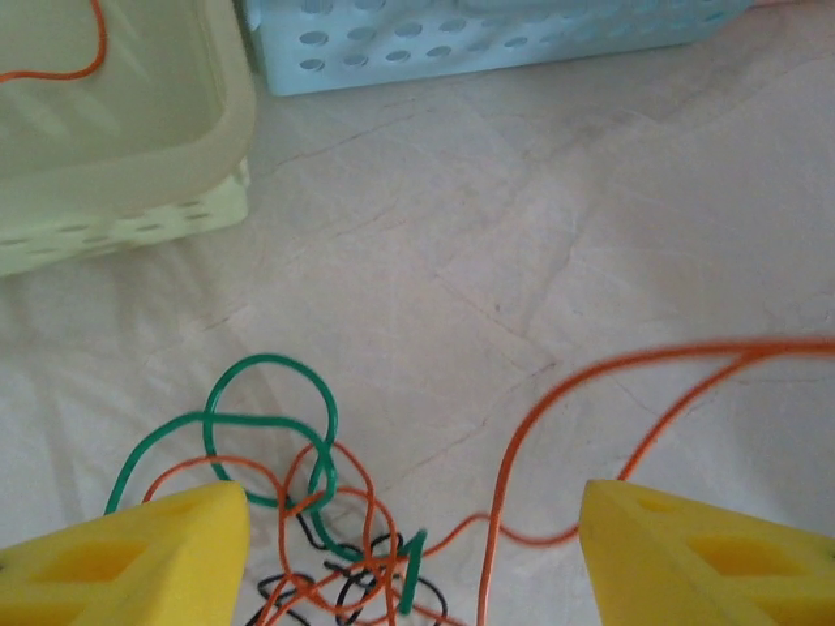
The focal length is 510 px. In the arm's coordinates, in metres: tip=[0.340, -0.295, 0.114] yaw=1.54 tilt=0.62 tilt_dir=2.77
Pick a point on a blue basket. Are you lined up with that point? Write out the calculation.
Blue basket: pixel (317, 44)
Spot straight below the gripper: (353, 446)
Gap right in the picture ≈ -0.016 m
Gap up in the picture ≈ 0.123 m
Picture right, in the arm's axes = (cos(yaw), sin(yaw)) = (cos(1.54), sin(1.54)) = (0.031, 1.000)
Picture up, in the arm's axes = (-sin(yaw), cos(yaw)) = (-1.000, 0.031)
Move = gap right · picture right + gap up · picture up = -0.016 · (0.031, 1.000) + 0.123 · (-1.000, 0.031) = (-0.123, -0.012) m
Target = tip + move = (0.340, -0.295) + (-0.123, -0.012) = (0.217, -0.307) m
Distance to move = √((-0.123)² + (-0.012)²) = 0.124 m
Lined up (within 0.02 m)? 0.124 ≥ 0.02, so no
